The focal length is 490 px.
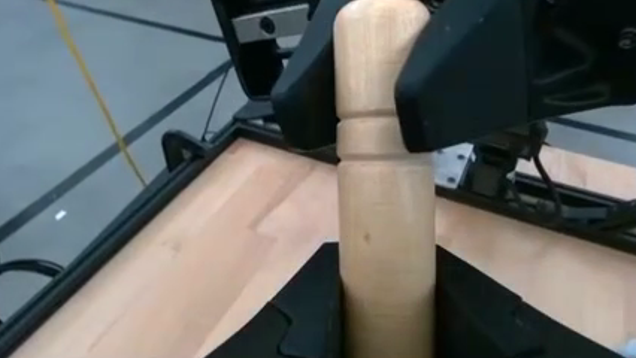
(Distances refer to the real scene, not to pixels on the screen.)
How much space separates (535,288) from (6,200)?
201.6 cm

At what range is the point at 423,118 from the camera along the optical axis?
3.00 inches

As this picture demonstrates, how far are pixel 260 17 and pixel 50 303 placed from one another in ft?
1.497

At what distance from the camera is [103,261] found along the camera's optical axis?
54.9 centimetres

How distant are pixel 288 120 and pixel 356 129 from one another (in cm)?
1.2

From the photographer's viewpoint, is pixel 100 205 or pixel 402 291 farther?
pixel 100 205

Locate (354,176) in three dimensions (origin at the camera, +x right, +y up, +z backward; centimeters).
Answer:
(0.6, 0.0, -8.3)

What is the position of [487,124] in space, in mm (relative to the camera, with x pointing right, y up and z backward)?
(32, 10, -91)

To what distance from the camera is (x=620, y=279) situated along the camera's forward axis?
1.747 feet

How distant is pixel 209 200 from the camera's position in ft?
2.072

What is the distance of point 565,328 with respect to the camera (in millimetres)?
65

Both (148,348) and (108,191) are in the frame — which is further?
(108,191)

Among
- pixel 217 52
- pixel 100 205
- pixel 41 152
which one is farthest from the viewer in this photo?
pixel 217 52

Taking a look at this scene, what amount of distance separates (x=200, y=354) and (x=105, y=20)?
332.5 cm

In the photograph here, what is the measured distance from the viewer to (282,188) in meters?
0.650

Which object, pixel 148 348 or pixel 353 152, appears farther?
pixel 148 348

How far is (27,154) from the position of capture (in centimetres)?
213.6

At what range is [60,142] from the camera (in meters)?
2.205

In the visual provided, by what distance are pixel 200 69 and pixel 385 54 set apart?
2.800m

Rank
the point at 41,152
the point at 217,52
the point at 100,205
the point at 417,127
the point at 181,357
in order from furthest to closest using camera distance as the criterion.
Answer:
the point at 217,52 > the point at 41,152 > the point at 100,205 > the point at 181,357 > the point at 417,127

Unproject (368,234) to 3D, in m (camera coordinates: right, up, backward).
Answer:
(0.009, -0.009, -0.082)

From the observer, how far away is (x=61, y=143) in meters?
2.196

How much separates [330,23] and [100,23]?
358.1cm
